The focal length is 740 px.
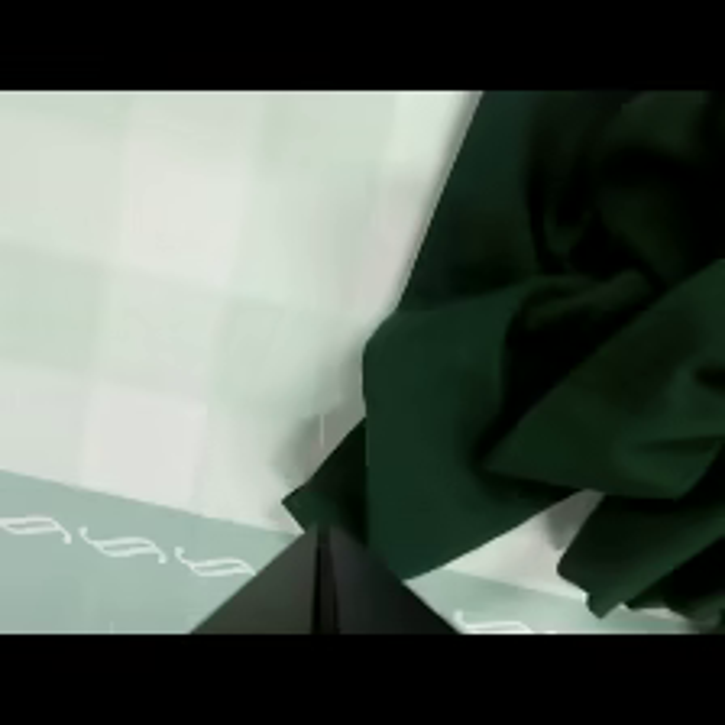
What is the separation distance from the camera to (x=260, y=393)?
0.268 metres

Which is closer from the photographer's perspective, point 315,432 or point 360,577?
point 360,577

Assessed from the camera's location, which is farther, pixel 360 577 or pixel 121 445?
pixel 121 445

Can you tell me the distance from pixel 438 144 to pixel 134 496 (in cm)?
16.7

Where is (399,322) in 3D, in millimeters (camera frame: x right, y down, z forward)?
(29, -27, 251)

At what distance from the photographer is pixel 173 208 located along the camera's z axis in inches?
9.77

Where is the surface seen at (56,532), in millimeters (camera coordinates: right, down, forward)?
(-100, 50, 288)

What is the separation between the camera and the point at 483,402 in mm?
239

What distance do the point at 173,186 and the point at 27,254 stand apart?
5.6cm

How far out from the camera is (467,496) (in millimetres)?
247

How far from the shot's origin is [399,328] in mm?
248

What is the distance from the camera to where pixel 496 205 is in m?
0.239

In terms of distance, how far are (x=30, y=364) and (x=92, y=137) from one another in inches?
3.24

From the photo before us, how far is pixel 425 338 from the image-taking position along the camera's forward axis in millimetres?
242

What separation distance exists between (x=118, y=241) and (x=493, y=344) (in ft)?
0.427

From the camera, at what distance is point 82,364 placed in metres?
0.266

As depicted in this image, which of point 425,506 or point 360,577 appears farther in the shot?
point 425,506

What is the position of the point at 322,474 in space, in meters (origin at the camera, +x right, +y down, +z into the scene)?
(0.003, 0.026, 0.269)

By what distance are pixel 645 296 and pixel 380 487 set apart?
105 millimetres

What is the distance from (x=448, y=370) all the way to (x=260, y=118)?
10.1cm

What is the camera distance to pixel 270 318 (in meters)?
0.259
